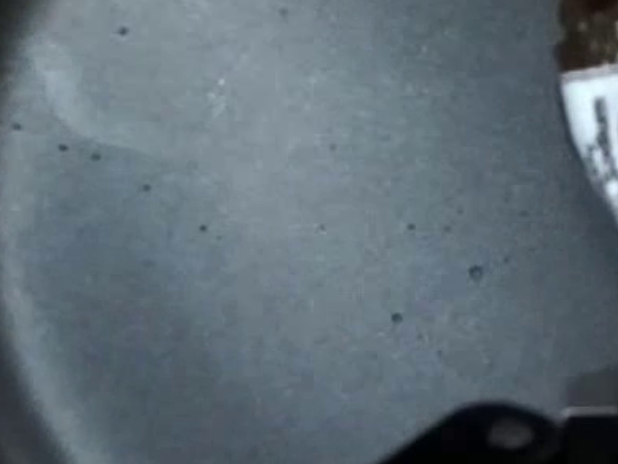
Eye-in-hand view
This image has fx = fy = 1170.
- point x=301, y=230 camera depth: 24.1 centimeters
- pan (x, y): x=301, y=78
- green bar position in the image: no green bar visible
